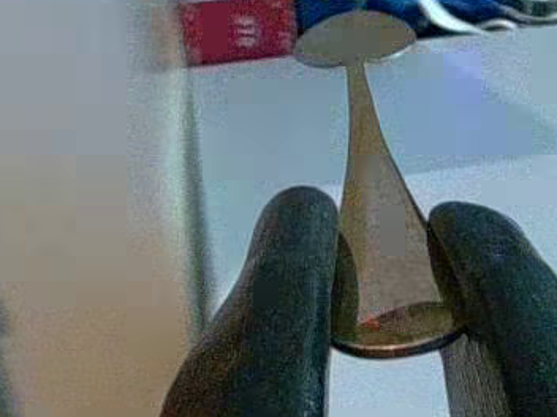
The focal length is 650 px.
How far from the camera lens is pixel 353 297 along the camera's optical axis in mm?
91

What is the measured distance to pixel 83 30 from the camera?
23.8 cm

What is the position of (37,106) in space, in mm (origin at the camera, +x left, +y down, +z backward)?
(90, -39, -249)

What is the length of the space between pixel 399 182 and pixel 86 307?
0.721 ft

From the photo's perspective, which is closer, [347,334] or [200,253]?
[347,334]

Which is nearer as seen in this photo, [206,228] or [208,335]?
[208,335]

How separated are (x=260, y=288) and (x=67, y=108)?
7.85 inches

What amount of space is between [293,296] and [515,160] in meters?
0.46

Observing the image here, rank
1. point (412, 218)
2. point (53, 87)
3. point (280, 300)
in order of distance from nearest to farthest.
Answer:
point (280, 300) < point (412, 218) < point (53, 87)

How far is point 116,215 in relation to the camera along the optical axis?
276 mm

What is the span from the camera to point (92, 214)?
0.27 m

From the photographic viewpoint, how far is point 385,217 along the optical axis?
10.3cm

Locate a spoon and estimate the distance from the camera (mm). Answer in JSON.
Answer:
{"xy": [369, 188], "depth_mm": 109}

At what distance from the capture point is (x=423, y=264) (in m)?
0.09

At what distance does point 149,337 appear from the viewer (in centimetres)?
31.0

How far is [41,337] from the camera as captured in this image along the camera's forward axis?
0.30m

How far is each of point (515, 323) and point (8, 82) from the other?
22.3 centimetres

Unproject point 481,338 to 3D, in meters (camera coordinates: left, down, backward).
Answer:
(-0.023, 0.015, -0.070)
